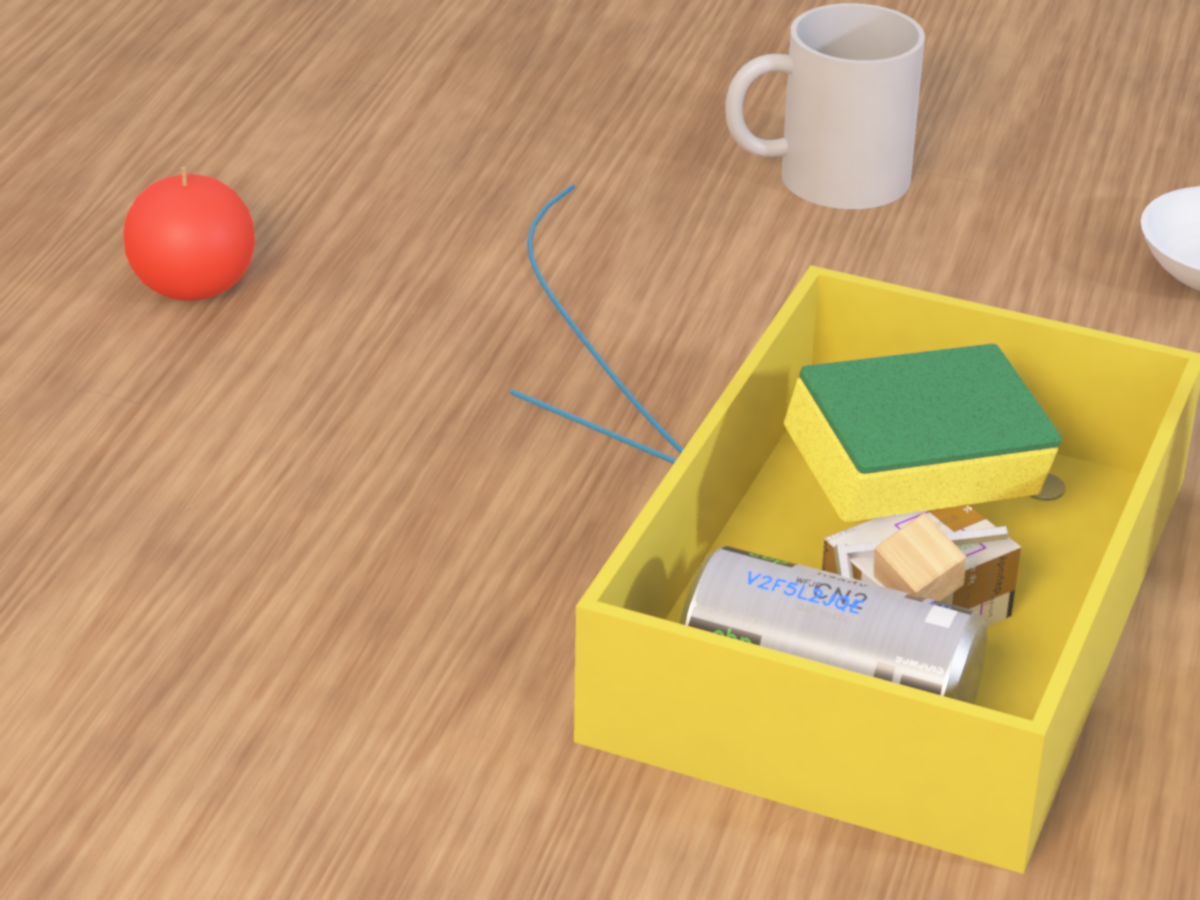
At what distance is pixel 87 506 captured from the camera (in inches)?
49.98

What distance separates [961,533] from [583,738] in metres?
0.193

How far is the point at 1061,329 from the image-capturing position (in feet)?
4.185

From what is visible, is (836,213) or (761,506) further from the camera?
(836,213)

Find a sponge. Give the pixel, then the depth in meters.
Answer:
(921, 431), 1.187 meters

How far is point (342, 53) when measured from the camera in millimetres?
1668

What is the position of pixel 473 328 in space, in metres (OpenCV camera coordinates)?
(-0.068, -0.065, 1.406)

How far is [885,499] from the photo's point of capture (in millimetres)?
1184

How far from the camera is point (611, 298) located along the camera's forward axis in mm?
1433

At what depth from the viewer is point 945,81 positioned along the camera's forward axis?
1.651m

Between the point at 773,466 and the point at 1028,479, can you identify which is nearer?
the point at 1028,479

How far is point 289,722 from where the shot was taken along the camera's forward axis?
114.3 centimetres

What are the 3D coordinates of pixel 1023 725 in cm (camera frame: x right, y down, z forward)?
(16.7, 10.9, 103.7)

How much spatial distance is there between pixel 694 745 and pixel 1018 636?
178 millimetres

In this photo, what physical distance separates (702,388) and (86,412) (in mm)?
316

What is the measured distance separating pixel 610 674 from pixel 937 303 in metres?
0.300

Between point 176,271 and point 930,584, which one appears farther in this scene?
point 176,271

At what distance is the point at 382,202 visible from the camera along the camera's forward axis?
1515mm
